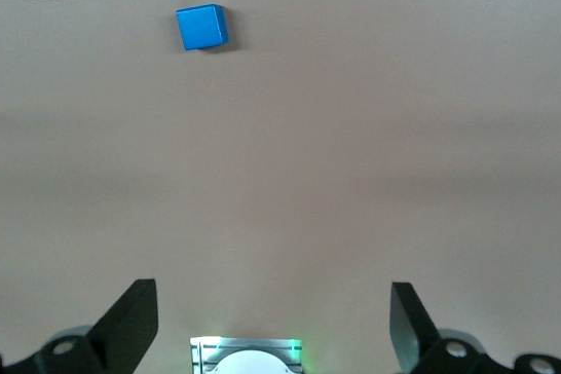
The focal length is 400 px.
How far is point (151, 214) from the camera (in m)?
0.623
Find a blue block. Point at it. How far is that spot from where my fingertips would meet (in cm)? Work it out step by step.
Where the fingertips would meet: pixel (278, 291), depth ≈ 16.4 cm
Blue block: pixel (202, 26), depth ≈ 49.3 cm
Ahead = object depth − fingertip depth = 49.3 − 16.4 = 32.9 cm
Right of the fingertips ≈ -11.6 cm
Down from the fingertips ≈ -20.9 cm
Total distance = √(ahead² + right² + down²) = √(32.9² + (-11.6)² + (-20.9)²) = 40.7 cm
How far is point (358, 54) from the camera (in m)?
0.553
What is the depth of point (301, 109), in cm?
57.5
